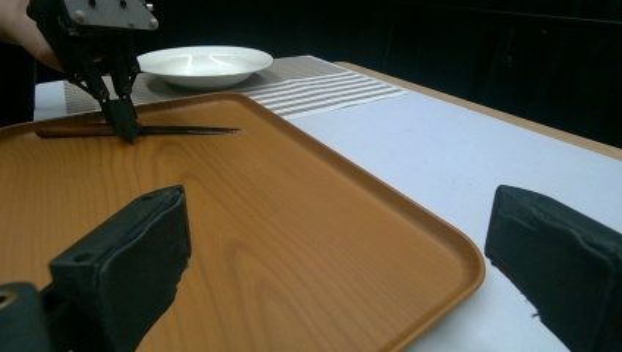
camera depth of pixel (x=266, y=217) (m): 0.228
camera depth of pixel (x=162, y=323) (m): 0.155
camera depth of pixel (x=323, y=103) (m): 0.449
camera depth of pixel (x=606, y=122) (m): 1.132
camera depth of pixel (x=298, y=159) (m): 0.303
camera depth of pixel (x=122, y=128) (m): 0.305
